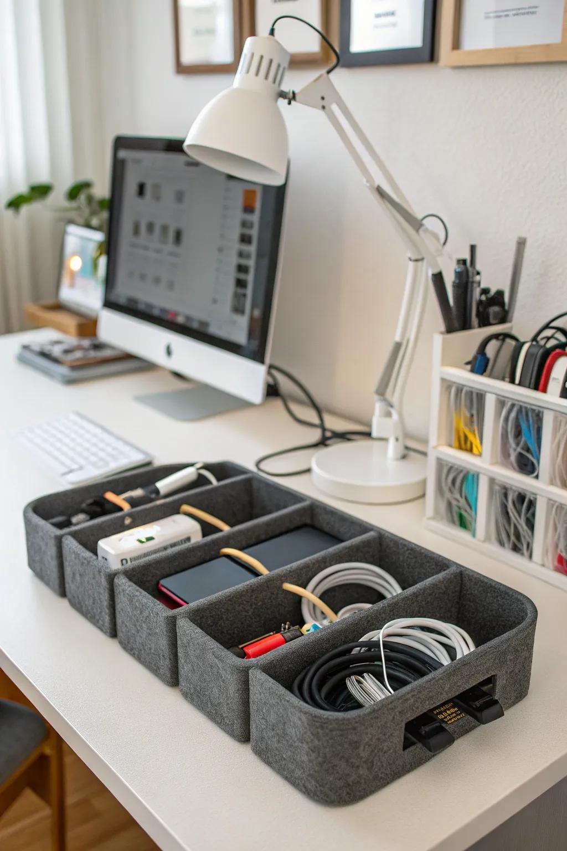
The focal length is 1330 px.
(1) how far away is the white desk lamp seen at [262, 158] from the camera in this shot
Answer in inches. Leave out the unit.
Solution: 55.8
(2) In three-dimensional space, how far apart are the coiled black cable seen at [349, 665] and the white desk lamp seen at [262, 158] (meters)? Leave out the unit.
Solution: 0.548
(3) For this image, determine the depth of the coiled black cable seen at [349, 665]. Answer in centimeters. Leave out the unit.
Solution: 122.3
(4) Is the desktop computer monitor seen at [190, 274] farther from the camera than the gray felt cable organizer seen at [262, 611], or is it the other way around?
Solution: desktop computer monitor
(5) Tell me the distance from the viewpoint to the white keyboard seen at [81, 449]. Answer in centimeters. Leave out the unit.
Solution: 174.9
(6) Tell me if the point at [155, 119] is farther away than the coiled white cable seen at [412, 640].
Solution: yes
